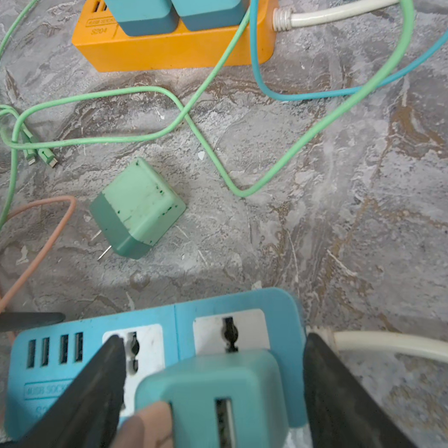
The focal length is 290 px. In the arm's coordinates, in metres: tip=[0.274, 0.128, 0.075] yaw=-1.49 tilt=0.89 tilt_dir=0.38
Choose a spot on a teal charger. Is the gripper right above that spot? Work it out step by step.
Teal charger: pixel (212, 392)
Where the gripper would land: (218, 350)
Offset right in the picture ≈ 0.001 m
Offset up in the picture ≈ -0.009 m
Picture right, in the arm's axes = (cos(yaw), sin(yaw)) = (cos(-1.49), sin(-1.49)) = (0.081, -0.997)
Picture up, in the arm's axes = (-sin(yaw), cos(yaw)) = (0.997, 0.081)
Move = offset right × picture right + offset up × picture up = 0.001 × (0.081, -0.997) + (-0.009) × (0.997, 0.081) = (-0.009, -0.002) m
New position = tip + move = (0.274, 0.128) + (-0.009, -0.002) = (0.265, 0.126) m
Length of the move = √((-0.009)² + (-0.002)²) = 0.009 m
Lined up (within 0.02 m)? 0.009 < 0.02, so yes
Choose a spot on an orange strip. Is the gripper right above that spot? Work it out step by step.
Orange strip: pixel (177, 46)
Where the gripper would land: (218, 350)
Offset right in the picture ≈ -0.044 m
Offset up in the picture ≈ 0.174 m
Picture right, in the arm's axes = (cos(yaw), sin(yaw)) = (cos(-1.49), sin(-1.49)) = (0.081, -0.997)
Picture up, in the arm's axes = (-sin(yaw), cos(yaw)) = (0.997, 0.081)
Move = offset right × picture right + offset up × picture up = -0.044 × (0.081, -0.997) + 0.174 × (0.997, 0.081) = (0.170, 0.058) m
New position = tip + move = (0.274, 0.128) + (0.170, 0.058) = (0.444, 0.186) m
Length of the move = √(0.170² + 0.058²) = 0.180 m
Lined up (within 0.02 m)? 0.180 ≥ 0.02, so no
